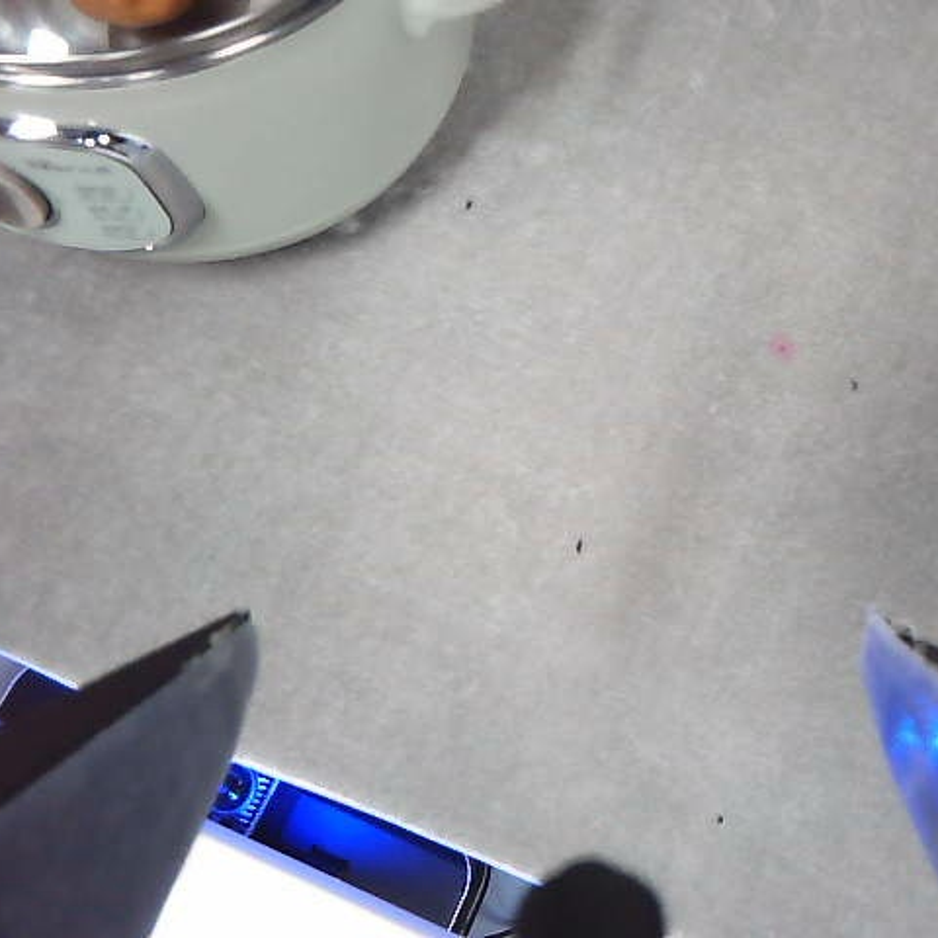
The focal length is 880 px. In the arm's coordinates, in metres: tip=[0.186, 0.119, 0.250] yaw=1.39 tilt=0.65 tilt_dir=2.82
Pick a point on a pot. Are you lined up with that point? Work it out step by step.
Pot: pixel (213, 137)
Where the gripper would land if lowered straight down: (510, 682)
Error right in the picture ≈ -0.108 m
Error up in the picture ≈ 0.171 m
Picture right, in the arm's axes = (cos(yaw), sin(yaw)) = (cos(1.39), sin(1.39)) = (0.180, 0.984)
Picture up, in the arm's axes = (-sin(yaw), cos(yaw)) = (-0.984, 0.180)
Move = error right × picture right + error up × picture up = -0.108 × (0.180, 0.984) + 0.171 × (-0.984, 0.180) = (-0.188, -0.075) m
Target = tip + move = (0.186, 0.119) + (-0.188, -0.075) = (-0.002, 0.044) m
Length of the move = √((-0.188)² + (-0.075)²) = 0.202 m
Lined up (within 0.02 m)? 0.202 ≥ 0.02, so no
